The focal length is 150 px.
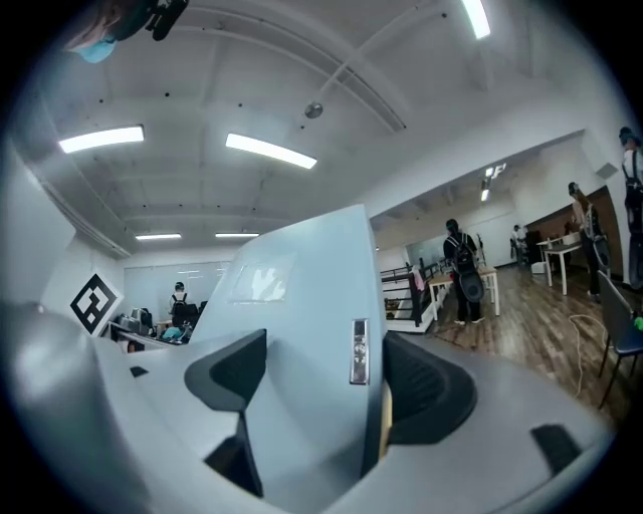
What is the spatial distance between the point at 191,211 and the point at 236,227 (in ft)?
5.745

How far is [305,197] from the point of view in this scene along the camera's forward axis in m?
4.280

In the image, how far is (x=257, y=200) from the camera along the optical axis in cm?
398.5

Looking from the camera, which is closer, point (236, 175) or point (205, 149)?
point (205, 149)

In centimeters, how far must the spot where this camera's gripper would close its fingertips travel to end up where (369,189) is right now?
309.0

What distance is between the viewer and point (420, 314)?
7.138 feet

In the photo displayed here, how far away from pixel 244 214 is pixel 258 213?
458mm

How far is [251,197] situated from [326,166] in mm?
2193

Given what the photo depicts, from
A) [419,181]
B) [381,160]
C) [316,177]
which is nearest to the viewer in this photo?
[419,181]

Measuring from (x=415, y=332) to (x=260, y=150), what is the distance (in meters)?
3.403

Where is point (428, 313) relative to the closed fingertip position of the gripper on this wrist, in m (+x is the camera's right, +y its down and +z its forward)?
(2.033, 1.037, 2.406)

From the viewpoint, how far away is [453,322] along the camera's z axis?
197.1 centimetres

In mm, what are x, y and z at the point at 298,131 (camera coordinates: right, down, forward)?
(-450, -2234, 2177)

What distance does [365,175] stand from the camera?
2751 millimetres

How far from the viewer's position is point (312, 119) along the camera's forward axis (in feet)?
6.535

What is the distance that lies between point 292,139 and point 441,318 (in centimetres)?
433.4

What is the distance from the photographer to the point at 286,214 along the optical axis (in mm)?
5092

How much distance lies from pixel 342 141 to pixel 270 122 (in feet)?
4.423

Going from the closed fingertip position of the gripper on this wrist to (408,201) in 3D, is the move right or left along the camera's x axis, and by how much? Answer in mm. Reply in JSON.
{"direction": "right", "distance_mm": 1379}

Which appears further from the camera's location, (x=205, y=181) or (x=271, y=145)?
(x=205, y=181)

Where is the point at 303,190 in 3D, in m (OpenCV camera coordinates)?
(-0.568, -1.868, 3.933)

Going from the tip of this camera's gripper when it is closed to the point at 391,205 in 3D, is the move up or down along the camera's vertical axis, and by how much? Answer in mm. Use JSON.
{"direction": "up", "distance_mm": 959}

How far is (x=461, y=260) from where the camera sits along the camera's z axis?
1712 mm

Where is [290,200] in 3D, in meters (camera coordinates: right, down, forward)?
(-1.006, -1.726, 4.295)

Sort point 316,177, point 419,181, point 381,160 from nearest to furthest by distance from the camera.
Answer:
point 419,181, point 381,160, point 316,177

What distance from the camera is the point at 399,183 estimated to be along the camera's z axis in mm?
2252

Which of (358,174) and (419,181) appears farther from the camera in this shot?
(358,174)
